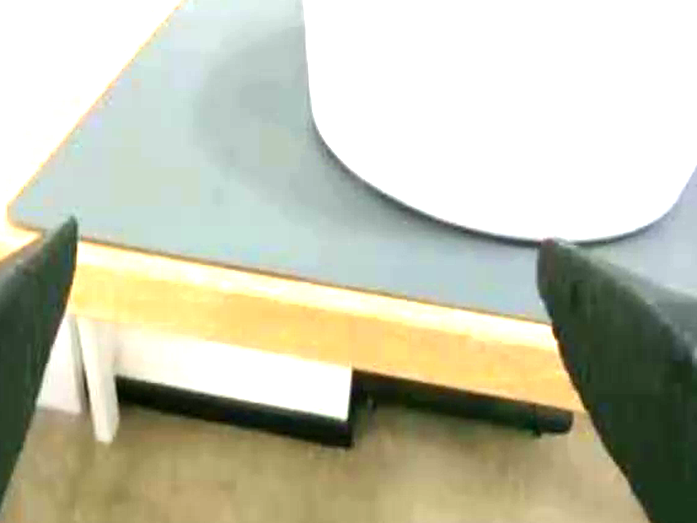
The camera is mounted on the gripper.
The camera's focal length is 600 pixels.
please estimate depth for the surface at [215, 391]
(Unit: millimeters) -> Maybe 1193 mm.
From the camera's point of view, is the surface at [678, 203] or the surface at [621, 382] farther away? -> I think the surface at [678, 203].
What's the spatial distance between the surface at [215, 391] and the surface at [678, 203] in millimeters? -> Roughly 1000 mm.
